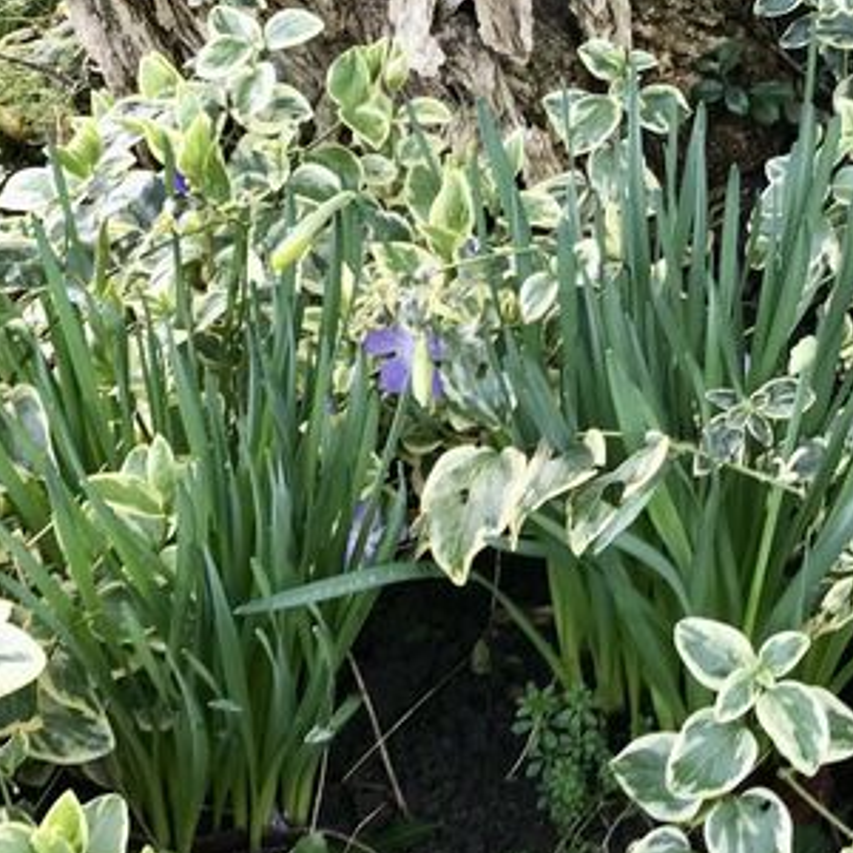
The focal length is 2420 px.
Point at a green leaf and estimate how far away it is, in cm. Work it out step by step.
Pixel: (470, 504)
Endpoints: (442, 567), (493, 450)
Size in pixels = sqrt((493 - 442)^2 + (567 - 450)^2) = 128 px
Real size ≈ 5.2 cm
Distance from the camera = focal length * real size / size in pixels = 2420 * 5.2 / 128 = 98.3 cm
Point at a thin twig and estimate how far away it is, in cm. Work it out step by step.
Pixel: (379, 737)
Endpoints: (351, 655), (408, 814)
Size in pixels = sqrt((408 - 351)^2 + (814 - 655)^2) = 169 px
Real size ≈ 7.7 cm
Distance from the camera = focal length * real size / size in pixels = 2420 * 7.7 / 169 = 110.3 cm
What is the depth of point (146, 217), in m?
1.19
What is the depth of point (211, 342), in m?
1.12
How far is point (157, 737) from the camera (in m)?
1.02
